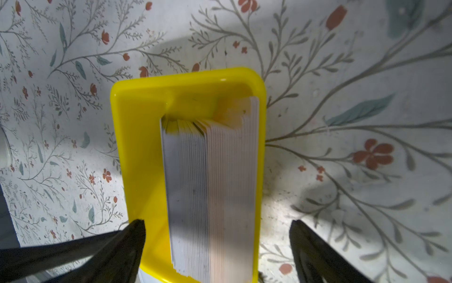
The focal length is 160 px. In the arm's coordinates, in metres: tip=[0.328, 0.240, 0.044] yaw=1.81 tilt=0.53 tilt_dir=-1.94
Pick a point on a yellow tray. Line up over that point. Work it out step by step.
Yellow tray: pixel (135, 116)
Where the gripper would land: (216, 228)
Error right in the picture ≈ -0.060 m
Error up in the picture ≈ 0.061 m
Picture right, in the arm's axes = (cos(yaw), sin(yaw)) = (cos(1.81), sin(1.81)) = (-0.237, 0.972)
Picture up, in the arm's axes = (-sin(yaw), cos(yaw)) = (-0.972, -0.237)
Move = error right × picture right + error up × picture up = -0.060 × (-0.237, 0.972) + 0.061 × (-0.972, -0.237) = (-0.045, -0.073) m
New position = tip + move = (0.328, 0.240) + (-0.045, -0.073) = (0.283, 0.167) m
Distance to move = √((-0.045)² + (-0.073)²) = 0.086 m
Lined up before the move (within 0.02 m)? 0.086 ≥ 0.02, so no
